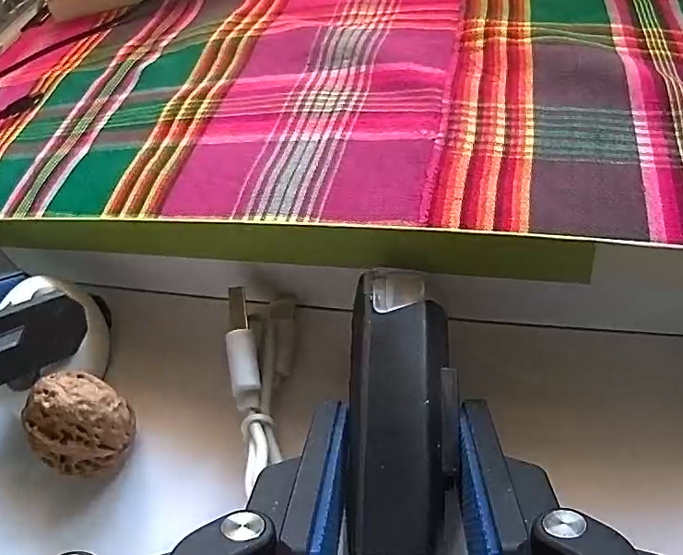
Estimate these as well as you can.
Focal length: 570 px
* **distance camera to the walnut at (79, 424):** 12.8 cm.
* **the spot at (79, 95) camera range:** 28.4 cm.
* **the spot at (651, 393) depth (from camera):** 11.9 cm.
* **distance between the spot at (304, 60) and the walnut at (79, 424):** 17.8 cm.
* **which nearer the spot at (428, 100) vs the spot at (304, 60):** The spot at (428, 100).
* **the spot at (651, 393) to the spot at (458, 287) straight line:** 5.4 cm.
